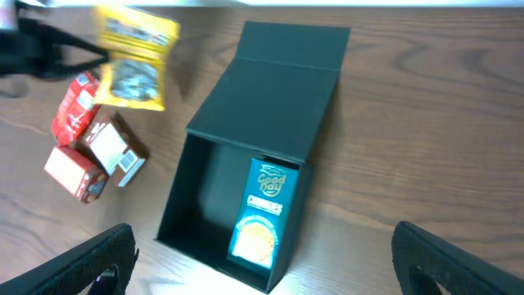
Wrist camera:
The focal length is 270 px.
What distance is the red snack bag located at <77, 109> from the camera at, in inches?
23.7 in
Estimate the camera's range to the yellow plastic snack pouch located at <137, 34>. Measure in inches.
16.2 in
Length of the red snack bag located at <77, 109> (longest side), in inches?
6.8 in
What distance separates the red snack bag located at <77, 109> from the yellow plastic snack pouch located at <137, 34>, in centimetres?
30.9 cm
